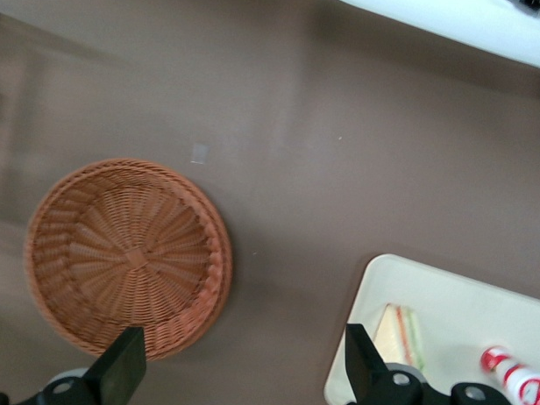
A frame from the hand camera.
> Checking: how far is the spot at [110, 316] from my camera right now, in centimetres? Just the number.
52.7
> Estimate how far from the lens the spot at [275, 237] is. I need it in centimetres. Just the number.
53.5
> distance from camera to the spot at [213, 228], in centimetres? Just the number.
47.4
